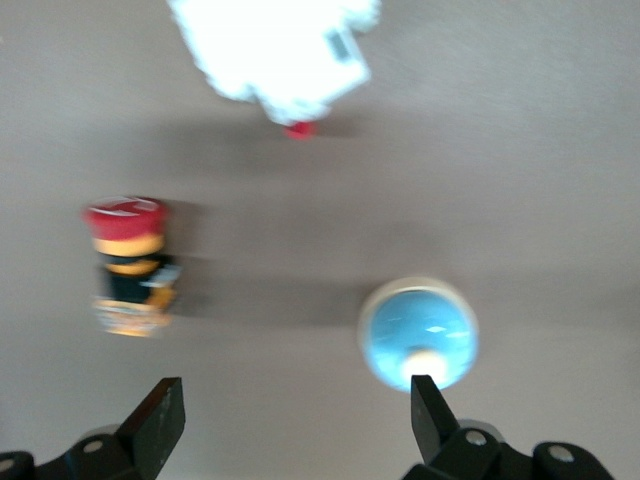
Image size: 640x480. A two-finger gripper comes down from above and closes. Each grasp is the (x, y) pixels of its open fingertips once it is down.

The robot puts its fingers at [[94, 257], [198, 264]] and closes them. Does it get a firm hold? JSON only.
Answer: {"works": true}

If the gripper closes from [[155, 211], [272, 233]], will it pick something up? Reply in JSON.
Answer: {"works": false, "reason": "finger_hits_object"}

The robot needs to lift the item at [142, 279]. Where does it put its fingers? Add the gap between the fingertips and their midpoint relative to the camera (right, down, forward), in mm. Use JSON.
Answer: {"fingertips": [[103, 259], [189, 267]], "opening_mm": 56, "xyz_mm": [-107, 13, 235]}

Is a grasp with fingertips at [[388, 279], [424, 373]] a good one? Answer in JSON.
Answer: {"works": true}

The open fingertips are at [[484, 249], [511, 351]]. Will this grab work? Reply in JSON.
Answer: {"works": false, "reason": "misses"}

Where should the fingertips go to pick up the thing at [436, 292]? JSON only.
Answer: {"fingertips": [[405, 272], [421, 375]]}

